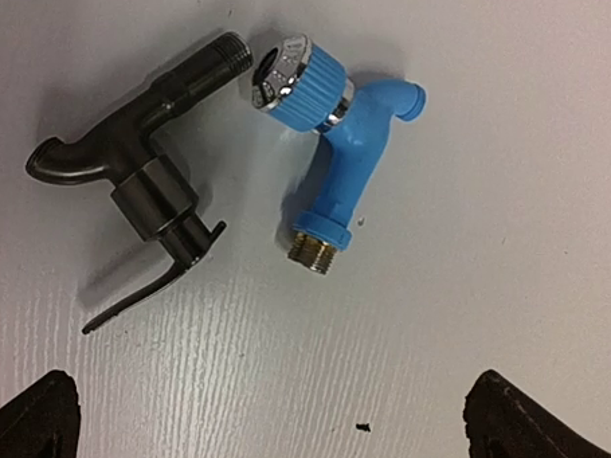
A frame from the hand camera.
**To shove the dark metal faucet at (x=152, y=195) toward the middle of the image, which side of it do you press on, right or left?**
left

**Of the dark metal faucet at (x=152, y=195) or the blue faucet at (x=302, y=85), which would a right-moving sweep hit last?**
the blue faucet

